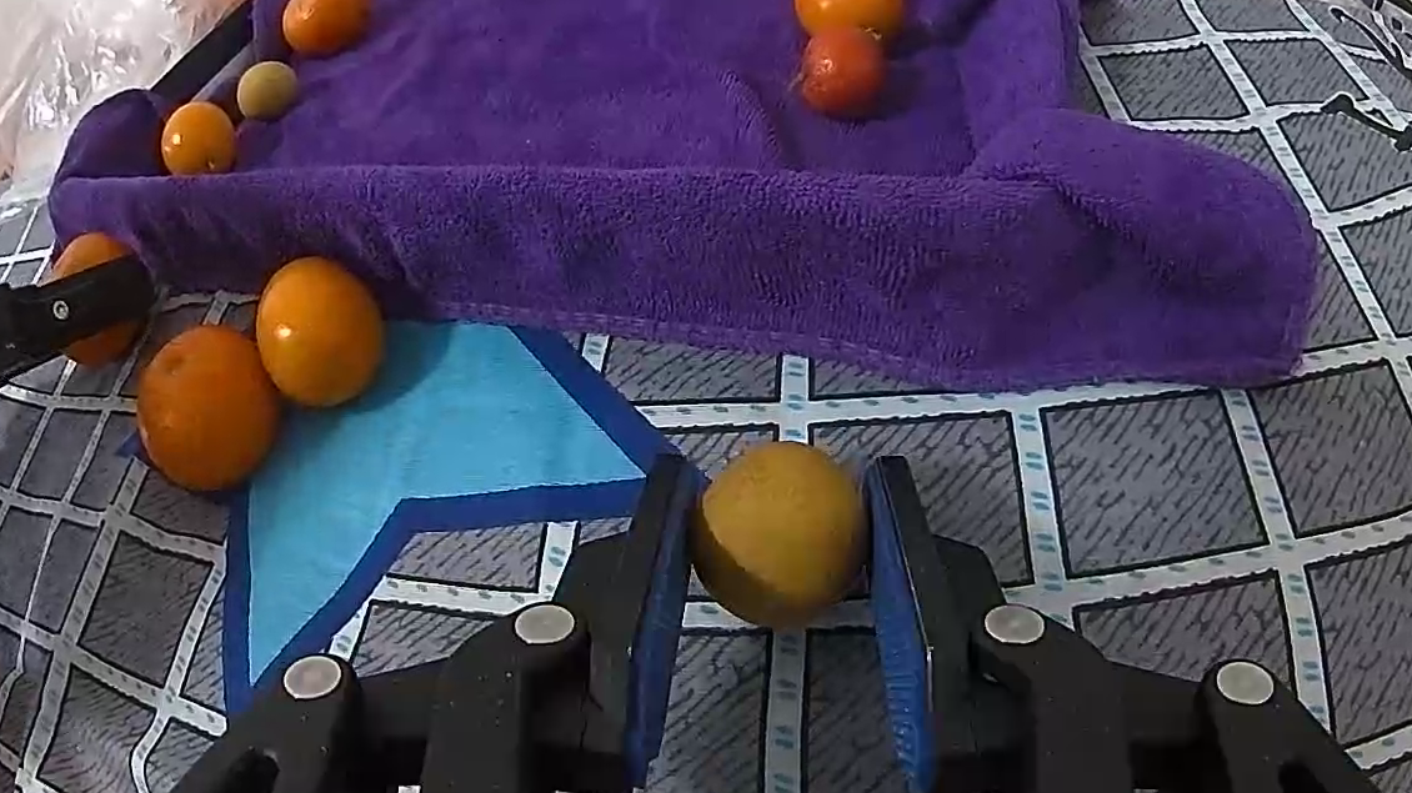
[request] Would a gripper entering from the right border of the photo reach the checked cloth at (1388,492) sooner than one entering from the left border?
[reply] Yes
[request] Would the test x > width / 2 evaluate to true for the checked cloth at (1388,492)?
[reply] Yes
